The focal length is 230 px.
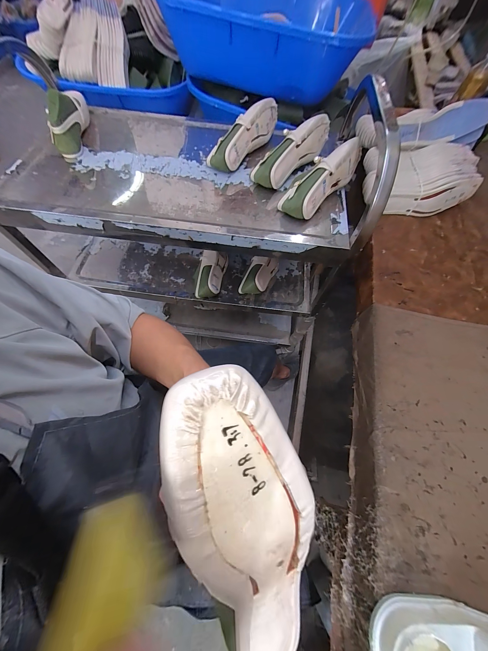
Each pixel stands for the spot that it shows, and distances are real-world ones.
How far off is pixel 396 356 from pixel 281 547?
1.244ft

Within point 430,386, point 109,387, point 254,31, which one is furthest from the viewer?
point 254,31

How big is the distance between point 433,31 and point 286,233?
62.02 inches

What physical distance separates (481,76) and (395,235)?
1.725 feet

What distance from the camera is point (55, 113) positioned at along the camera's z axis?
1.822ft

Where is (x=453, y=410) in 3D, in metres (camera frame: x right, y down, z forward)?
(0.340, 0.137, 0.375)

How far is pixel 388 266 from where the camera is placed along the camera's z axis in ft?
1.640

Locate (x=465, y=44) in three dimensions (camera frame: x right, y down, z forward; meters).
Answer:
(0.994, -1.259, 1.036)

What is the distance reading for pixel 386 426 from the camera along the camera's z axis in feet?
1.188

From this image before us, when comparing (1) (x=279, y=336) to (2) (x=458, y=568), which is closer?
(2) (x=458, y=568)

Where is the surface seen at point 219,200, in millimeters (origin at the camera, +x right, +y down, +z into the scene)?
(-58, -289, 535)

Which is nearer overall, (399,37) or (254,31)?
(254,31)

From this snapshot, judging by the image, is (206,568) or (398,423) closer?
(206,568)

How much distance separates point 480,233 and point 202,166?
69.5 cm

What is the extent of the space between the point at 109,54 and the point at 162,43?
0.242 meters

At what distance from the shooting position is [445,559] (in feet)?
0.973

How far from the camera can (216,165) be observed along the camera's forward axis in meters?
0.575

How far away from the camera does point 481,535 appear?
0.308 metres

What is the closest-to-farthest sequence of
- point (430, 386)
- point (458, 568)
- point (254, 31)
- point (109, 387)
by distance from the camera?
1. point (109, 387)
2. point (458, 568)
3. point (430, 386)
4. point (254, 31)

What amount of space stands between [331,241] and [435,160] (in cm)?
34.9

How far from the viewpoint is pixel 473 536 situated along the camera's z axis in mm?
308

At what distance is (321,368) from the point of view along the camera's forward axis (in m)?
1.108

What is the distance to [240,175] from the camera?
0.576 metres
